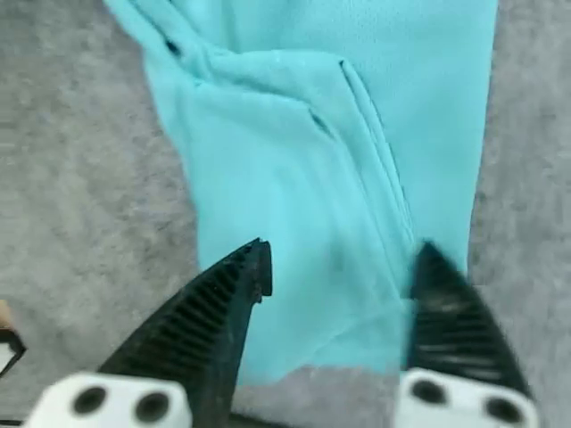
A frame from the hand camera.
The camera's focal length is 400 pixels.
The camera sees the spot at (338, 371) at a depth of 233 millimeters.
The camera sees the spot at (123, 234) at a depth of 195 millimeters.
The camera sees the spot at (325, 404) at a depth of 249 millimeters.
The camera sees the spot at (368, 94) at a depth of 155 millimeters.
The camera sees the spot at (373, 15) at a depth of 140 millimeters.
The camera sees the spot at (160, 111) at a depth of 163 millimeters.
